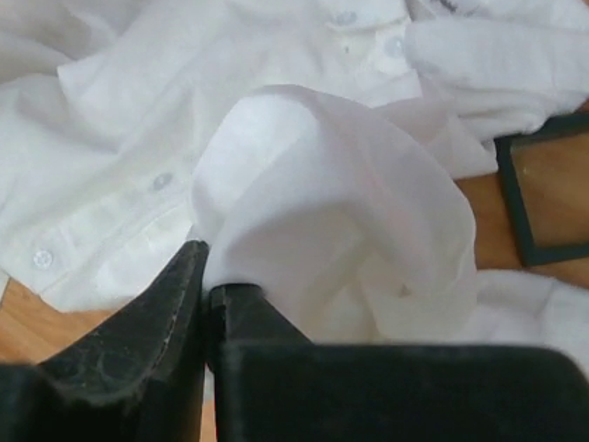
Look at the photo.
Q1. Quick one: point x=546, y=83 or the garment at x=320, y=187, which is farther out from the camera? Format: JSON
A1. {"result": "point x=546, y=83"}

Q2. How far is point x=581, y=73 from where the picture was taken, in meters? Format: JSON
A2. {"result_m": 0.304}

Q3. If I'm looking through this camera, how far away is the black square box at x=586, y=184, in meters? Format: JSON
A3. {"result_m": 0.319}

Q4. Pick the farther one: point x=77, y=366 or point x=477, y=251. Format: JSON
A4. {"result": "point x=477, y=251"}

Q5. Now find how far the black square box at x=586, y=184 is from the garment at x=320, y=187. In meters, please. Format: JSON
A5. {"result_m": 0.235}

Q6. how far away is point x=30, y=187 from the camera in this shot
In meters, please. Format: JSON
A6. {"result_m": 0.358}

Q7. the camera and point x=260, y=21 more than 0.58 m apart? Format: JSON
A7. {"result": false}

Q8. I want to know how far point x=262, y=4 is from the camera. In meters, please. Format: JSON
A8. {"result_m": 0.351}

